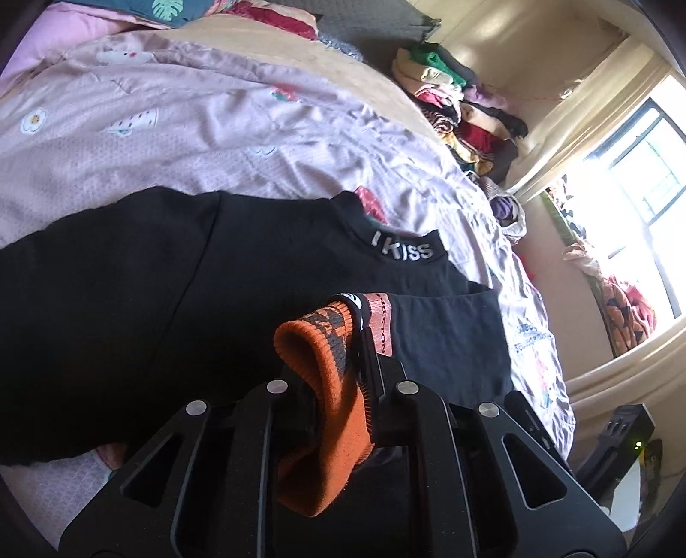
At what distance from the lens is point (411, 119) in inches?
32.38

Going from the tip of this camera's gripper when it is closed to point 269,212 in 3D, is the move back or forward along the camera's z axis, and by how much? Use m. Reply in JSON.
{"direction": "forward", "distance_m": 0.067}

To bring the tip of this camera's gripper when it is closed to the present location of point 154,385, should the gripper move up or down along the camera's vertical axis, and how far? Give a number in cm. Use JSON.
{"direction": "down", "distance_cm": 2.0}

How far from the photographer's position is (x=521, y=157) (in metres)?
1.400

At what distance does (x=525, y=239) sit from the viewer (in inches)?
60.18

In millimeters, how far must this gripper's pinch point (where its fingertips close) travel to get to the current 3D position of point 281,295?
60

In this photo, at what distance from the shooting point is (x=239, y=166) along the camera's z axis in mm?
216

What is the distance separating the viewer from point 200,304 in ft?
0.439

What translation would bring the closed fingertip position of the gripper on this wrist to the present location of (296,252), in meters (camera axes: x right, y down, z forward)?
(-0.034, -0.051, 0.064)

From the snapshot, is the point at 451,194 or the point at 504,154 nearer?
the point at 451,194

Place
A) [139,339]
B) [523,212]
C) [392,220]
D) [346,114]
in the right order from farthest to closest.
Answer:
[523,212]
[346,114]
[392,220]
[139,339]

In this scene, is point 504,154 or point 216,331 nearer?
point 216,331

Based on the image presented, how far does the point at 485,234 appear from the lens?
0.545 m

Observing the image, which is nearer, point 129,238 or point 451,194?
point 129,238

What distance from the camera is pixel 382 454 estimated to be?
147mm

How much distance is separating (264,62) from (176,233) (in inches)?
14.36

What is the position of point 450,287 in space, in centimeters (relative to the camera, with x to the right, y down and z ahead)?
(13.0, 1.6, 30.2)

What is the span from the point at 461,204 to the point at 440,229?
0.634 feet

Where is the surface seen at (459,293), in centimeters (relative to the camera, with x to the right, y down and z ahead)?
(14.6, 2.5, 30.6)

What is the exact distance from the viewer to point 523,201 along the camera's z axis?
1494 mm

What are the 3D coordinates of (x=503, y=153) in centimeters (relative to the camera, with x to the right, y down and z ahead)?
(116.0, -86.9, 150.3)

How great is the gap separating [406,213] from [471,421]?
12.42 inches

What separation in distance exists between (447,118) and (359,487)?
1.659 metres

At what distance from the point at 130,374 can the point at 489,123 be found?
6.421 ft

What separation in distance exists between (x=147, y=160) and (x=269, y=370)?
19.3cm

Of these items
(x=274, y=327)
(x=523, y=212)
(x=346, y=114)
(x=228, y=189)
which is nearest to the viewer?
(x=274, y=327)

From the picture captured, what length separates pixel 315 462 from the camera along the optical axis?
2.99 inches
